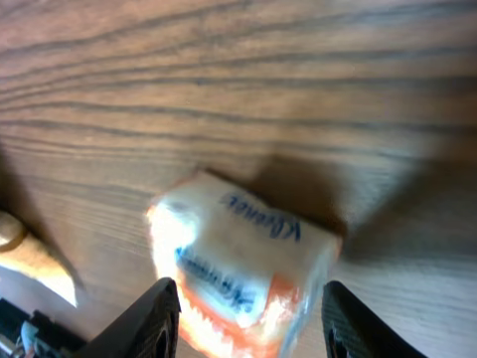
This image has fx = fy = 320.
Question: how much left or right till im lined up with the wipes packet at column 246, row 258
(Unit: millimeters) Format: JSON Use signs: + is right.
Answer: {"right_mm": -3}

